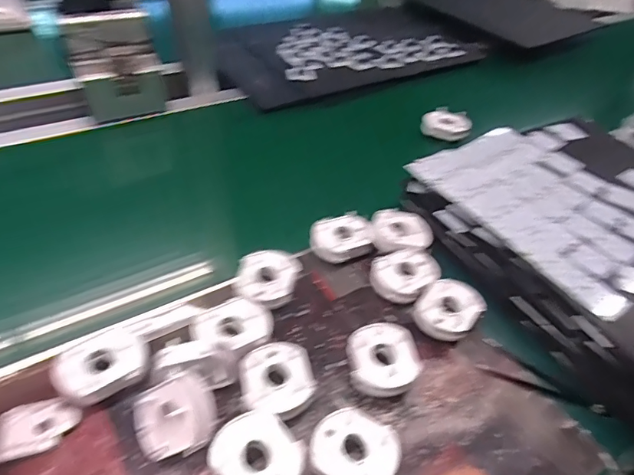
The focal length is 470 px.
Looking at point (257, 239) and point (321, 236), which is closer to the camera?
point (321, 236)

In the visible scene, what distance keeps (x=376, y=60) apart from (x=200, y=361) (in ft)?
2.575

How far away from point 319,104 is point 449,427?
24.82 inches

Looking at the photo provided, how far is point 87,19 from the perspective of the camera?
0.739 m

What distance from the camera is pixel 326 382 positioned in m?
0.479

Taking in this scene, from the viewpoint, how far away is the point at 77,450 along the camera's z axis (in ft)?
1.370

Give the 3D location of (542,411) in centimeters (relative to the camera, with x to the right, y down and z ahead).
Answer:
(22.5, 17.3, 45.8)

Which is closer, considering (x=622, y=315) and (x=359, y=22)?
(x=622, y=315)

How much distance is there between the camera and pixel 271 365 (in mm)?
455

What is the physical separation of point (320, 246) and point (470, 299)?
7.42 inches

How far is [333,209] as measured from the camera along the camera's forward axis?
38.49 inches

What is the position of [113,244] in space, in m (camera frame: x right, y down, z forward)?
(-0.438, 0.016, 1.046)

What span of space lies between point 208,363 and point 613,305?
1.366 feet

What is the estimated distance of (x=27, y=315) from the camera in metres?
1.027

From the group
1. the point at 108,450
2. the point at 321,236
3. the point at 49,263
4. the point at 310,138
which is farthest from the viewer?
the point at 49,263

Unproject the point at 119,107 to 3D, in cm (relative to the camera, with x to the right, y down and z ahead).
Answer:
(-32.1, -21.2, 79.0)

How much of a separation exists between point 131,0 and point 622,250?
84.1 cm

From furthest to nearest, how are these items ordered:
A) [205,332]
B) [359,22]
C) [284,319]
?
[359,22] → [284,319] → [205,332]

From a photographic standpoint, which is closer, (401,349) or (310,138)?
(401,349)

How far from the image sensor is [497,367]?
19.60 inches

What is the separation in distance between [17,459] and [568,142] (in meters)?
0.773

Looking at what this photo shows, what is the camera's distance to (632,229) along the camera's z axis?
0.570 meters

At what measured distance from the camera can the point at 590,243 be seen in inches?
21.40
